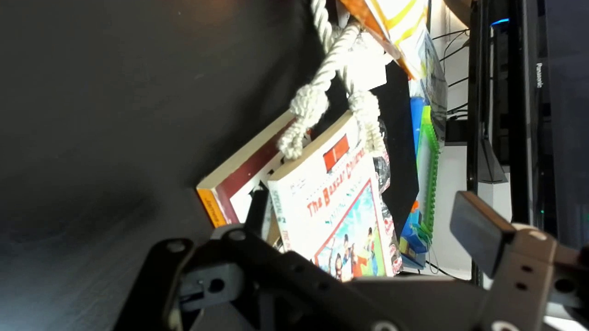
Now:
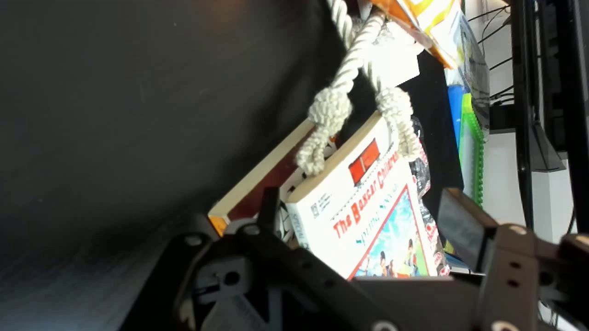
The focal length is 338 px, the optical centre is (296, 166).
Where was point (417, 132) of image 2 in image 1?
[381, 133]
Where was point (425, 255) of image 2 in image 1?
[382, 244]
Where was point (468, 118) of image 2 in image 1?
[426, 129]
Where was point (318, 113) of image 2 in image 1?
[299, 106]
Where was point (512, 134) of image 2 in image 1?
[464, 147]
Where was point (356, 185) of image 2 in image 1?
[328, 172]
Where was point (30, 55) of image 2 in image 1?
[55, 27]
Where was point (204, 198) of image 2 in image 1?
[193, 173]
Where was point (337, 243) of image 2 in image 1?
[309, 221]
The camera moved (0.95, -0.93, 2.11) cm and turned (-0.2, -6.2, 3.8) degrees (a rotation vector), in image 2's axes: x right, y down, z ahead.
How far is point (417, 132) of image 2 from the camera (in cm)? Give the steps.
Same point in image 1: (381, 133)
Lens distortion: small
Corrected for the turn = (381, 133) rotated by (0.2, 6.2, -3.8) degrees = (419, 124)
Disparity in y = 124 − 132 = -8 px, too small to triangulate
Estimated depth ≈ 28.8 cm
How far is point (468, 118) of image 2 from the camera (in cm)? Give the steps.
Same point in image 1: (426, 129)
Lens distortion: small
Corrected for the turn = (426, 129) rotated by (0.2, 6.2, -3.8) degrees = (467, 116)
Disparity in y = 116 − 118 = -2 px, too small to triangulate
Estimated depth ≈ 75.2 cm
